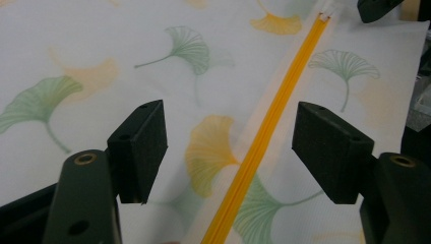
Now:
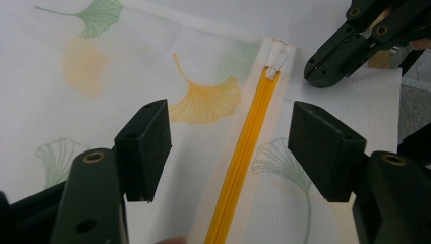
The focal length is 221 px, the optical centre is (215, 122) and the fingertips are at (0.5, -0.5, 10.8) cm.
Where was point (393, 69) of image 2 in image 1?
[421, 22]
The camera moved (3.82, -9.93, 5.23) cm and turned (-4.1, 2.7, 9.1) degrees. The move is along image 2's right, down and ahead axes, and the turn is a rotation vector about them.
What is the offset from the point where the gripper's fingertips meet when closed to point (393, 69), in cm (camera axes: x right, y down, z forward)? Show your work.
In image 1: (421, 22)
Lens distortion: small
With the camera's turn undone = (421, 22) rotated by (4.1, -2.7, -9.1) degrees = (391, -24)
Shift in y = -24 − 69 = -93 px
Pixels from centre = -24 − 122 = -146 px
Depth = (focal length × move down − pixels from centre × move ahead) / shift = (221 × (-9.93) − (-146) × 5.23) / (-93) = (-2194.53 − (-763.58)) / (-93) = -1430.95 / (-93) = 15.4 cm
Right of the camera ≈ 12.6 cm
Down from the camera ≈ -3.7 cm
Offset = (right, down, depth) − fingertips = (12.6, -3.7, 15.4) − (0.5, -0.5, 10.8) = (12.1, -3.2, 4.6) cm
Between the fingers? no
